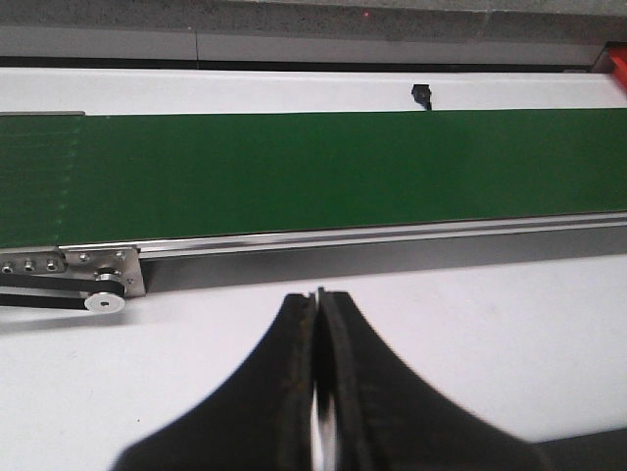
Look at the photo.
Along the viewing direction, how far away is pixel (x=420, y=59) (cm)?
67.2 cm
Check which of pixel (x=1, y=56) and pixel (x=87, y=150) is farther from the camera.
pixel (x=1, y=56)
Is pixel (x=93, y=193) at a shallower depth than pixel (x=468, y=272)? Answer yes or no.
yes
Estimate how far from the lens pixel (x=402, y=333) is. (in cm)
41.0 cm
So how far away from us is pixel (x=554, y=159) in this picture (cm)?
47.4 cm
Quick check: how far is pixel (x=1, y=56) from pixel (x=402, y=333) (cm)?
56.1 cm
